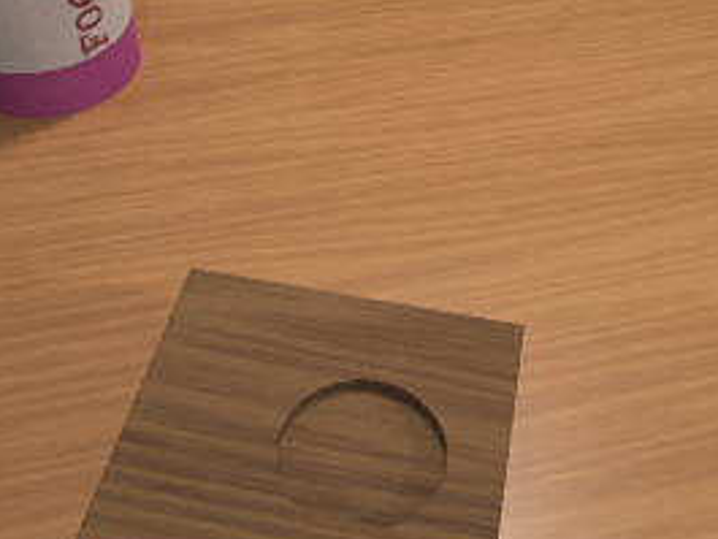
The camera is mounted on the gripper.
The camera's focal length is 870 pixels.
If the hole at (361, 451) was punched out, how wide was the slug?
3 cm.

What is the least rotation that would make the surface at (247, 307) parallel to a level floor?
0 degrees.

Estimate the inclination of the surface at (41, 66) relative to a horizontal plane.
89 degrees.

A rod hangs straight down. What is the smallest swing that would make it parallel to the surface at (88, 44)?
0 degrees.

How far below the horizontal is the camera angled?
50 degrees.

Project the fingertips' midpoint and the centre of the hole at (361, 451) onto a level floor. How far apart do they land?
5 cm.

